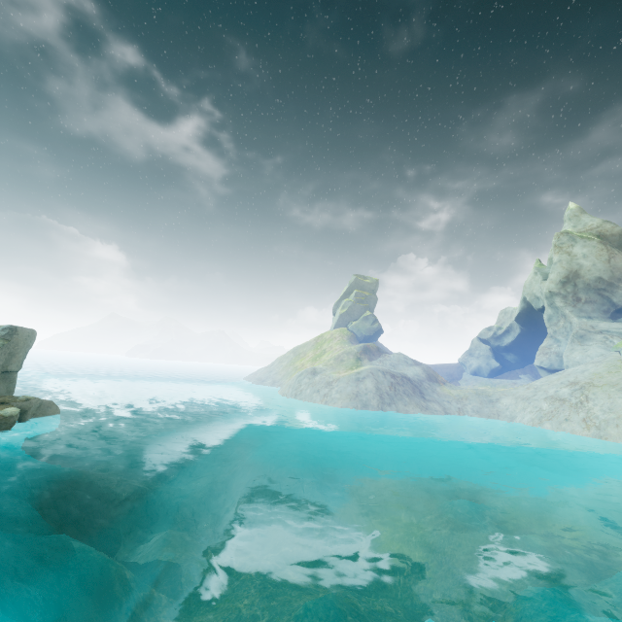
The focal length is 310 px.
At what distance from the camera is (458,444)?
2736cm

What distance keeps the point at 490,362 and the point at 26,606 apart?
210 ft

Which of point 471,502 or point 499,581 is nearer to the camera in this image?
point 499,581

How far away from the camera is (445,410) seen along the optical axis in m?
35.1

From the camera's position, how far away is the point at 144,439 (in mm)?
31969

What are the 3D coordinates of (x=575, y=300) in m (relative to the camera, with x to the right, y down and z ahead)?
(37.07, -1.43, 43.53)

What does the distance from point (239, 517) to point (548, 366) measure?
44700mm

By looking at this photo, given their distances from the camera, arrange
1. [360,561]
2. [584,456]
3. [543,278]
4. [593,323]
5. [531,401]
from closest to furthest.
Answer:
[360,561] → [584,456] → [531,401] → [593,323] → [543,278]

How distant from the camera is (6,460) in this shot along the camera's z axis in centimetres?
1595

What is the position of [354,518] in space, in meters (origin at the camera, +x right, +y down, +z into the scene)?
(2.97, 14.27, 21.39)

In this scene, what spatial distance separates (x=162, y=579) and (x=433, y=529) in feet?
50.6

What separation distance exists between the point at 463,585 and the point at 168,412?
50.5 metres

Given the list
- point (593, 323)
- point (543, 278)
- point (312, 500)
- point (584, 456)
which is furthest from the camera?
point (543, 278)

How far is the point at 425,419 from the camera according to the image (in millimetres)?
31953

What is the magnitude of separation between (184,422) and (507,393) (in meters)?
45.1

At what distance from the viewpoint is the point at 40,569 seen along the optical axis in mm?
10062

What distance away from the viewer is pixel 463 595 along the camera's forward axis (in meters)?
15.6

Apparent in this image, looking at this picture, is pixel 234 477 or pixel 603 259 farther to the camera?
pixel 603 259

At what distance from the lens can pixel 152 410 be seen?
54625 millimetres

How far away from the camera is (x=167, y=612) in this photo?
1288 cm

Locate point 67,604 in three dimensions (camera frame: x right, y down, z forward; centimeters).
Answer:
(-777, 938, 992)

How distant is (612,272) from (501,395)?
24.9 m

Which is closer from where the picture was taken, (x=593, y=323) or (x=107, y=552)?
(x=107, y=552)
